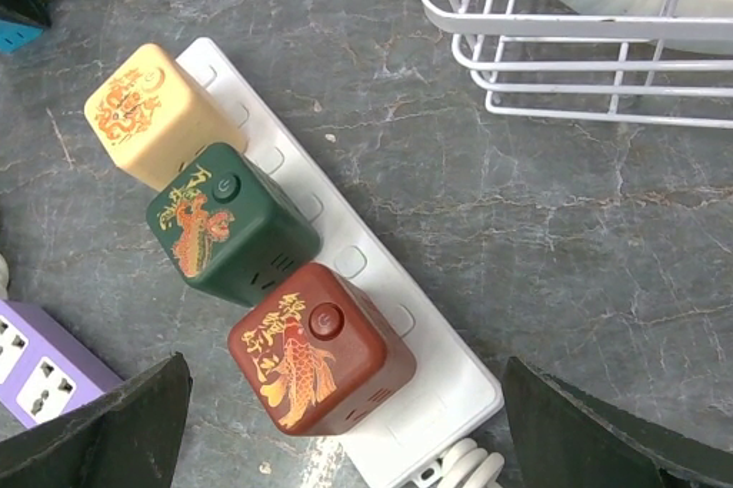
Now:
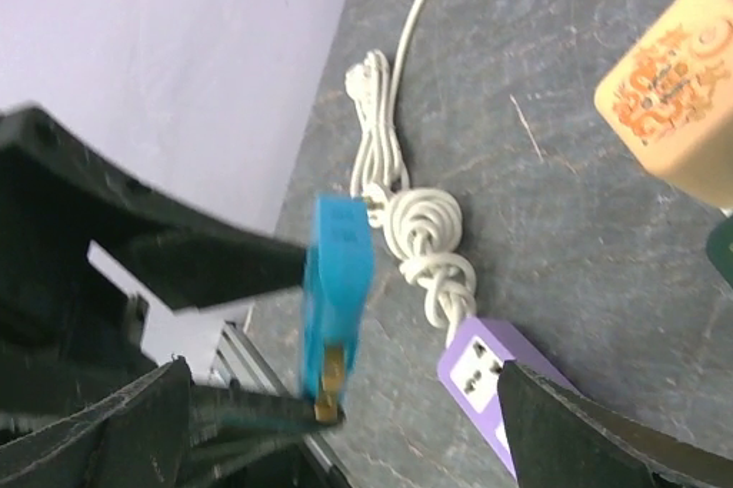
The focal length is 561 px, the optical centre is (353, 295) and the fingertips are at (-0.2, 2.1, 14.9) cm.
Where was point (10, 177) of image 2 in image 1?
out of view
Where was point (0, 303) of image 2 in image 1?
out of view
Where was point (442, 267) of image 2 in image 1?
out of view
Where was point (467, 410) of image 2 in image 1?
out of view
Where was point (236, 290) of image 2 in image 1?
out of view
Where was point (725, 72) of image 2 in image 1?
[158, 102]
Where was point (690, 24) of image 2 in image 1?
[142, 68]
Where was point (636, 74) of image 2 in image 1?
[110, 96]
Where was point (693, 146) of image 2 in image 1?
[142, 149]
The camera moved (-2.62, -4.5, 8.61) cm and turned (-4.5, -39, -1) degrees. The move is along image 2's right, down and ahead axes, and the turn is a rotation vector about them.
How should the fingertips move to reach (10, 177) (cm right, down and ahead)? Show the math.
In image 1: out of view, so can't triangulate
Depth by eye ≈ 17.7 cm
Right of the camera ≈ -11.0 cm
Down from the camera ≈ -3.8 cm
From the fingertips = (right, down, depth) - fingertips = (-11.0, -3.8, 17.7) - (-0.2, 2.1, 14.9) = (-10.8, -5.9, 2.8) cm
Would the fingertips close on that exact spot? no
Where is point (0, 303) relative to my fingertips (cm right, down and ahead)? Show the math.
In image 1: out of view, so can't triangulate
Depth by eye ≈ 16.6 cm
Right of the camera ≈ -10.6 cm
Down from the camera ≈ 0.2 cm
From the fingertips = (right, down, depth) - fingertips = (-10.6, 0.2, 16.6) - (-0.2, 2.1, 14.9) = (-10.4, -1.9, 1.7) cm
Would the fingertips close on that exact spot? no
